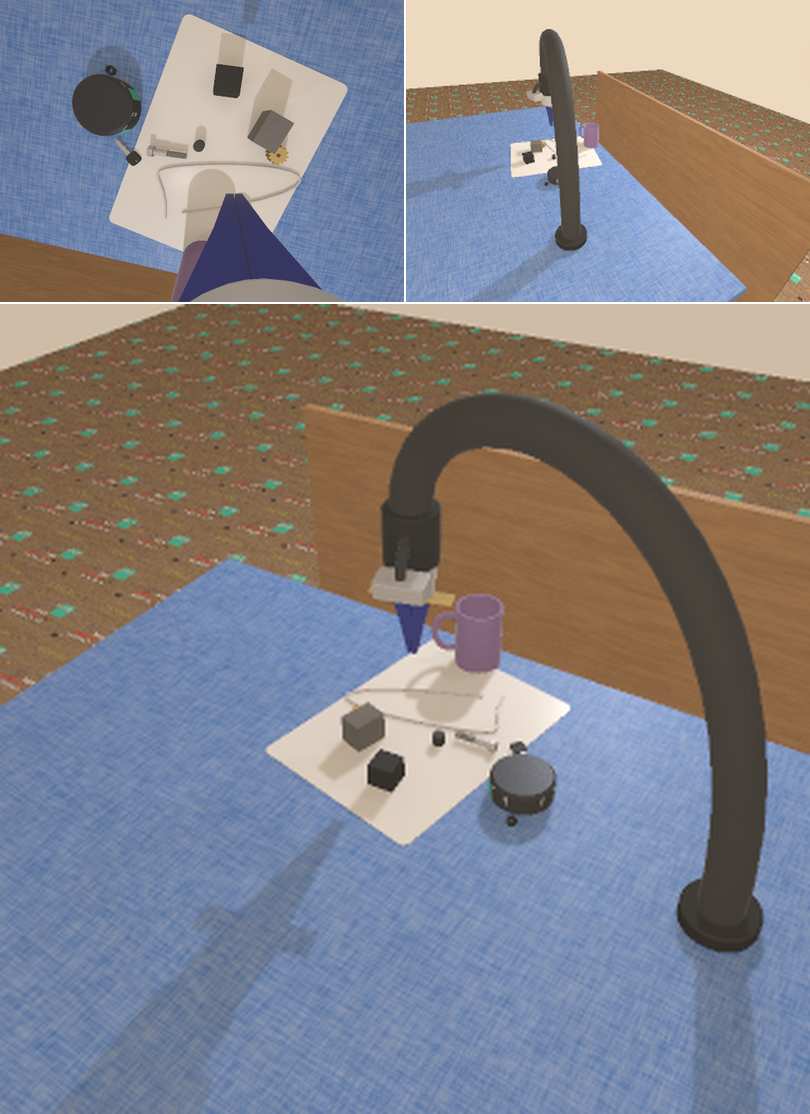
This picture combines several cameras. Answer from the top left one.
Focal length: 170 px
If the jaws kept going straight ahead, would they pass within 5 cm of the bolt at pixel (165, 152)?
No.
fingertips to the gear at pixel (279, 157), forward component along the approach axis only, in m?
About 0.114 m, forward only.
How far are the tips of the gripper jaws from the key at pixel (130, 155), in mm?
About 201 mm straight-line.
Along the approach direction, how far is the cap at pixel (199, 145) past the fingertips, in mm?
115 mm ahead.
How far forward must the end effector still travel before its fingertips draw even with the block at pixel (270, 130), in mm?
Looks like 88 mm.
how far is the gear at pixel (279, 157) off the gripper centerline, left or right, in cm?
Maybe 7.6 cm right.
